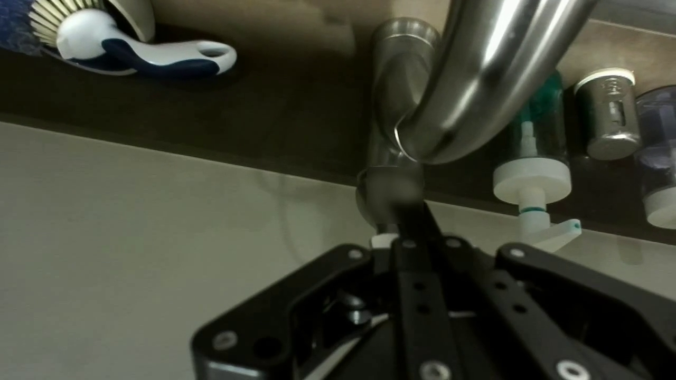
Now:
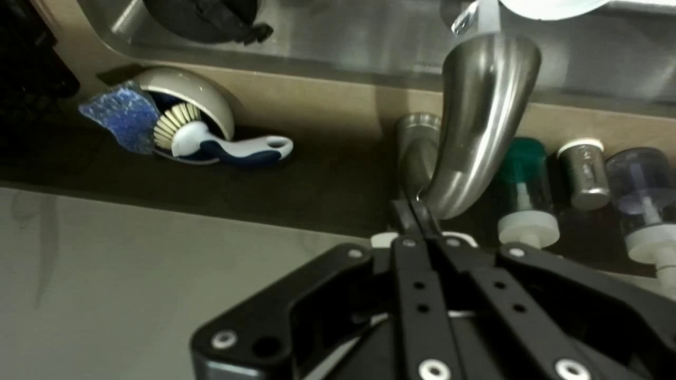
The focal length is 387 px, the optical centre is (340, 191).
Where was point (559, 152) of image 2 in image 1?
[578, 84]
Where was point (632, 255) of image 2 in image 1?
[652, 219]
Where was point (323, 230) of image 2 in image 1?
[274, 171]
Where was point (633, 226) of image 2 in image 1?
[656, 185]
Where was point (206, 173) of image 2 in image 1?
[122, 89]
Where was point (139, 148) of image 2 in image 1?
[17, 45]
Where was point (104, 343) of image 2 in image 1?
out of view
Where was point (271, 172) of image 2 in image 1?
[209, 92]
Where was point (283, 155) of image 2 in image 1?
[222, 68]
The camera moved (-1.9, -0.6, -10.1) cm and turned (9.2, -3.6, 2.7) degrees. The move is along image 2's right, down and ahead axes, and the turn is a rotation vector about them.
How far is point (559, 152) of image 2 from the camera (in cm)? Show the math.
In image 1: (578, 84)
Lens distortion: small
With the camera's turn undone = (578, 84) rotated by (-9.2, 3.6, -2.7) degrees = (600, 134)
Shift in x = 600 - 559 = 41 px
Pixels from centre = 600 - 340 = 260 px
Depth = (focal length * move right - pixels from centre * move ahead) / shift = (387 * (-1.9) - 260 * (-10.1)) / 41 = (-735.3 - (-2626)) / 41 = 1890.7 / 41 = 46.1 cm
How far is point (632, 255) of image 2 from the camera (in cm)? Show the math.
In image 1: (652, 219)
Lens distortion: small
With the camera's turn undone = (652, 219) rotated by (-9.2, 3.6, -2.7) degrees = (705, 269)
Shift in x = 705 - 632 = 73 px
Pixels from centre = 705 - 340 = 365 px
Depth = (focal length * move right - pixels from centre * move ahead) / shift = (387 * (-1.9) - 365 * (-10.1)) / 73 = (-735.3 - (-3686.5)) / 73 = 2951.2 / 73 = 40.4 cm
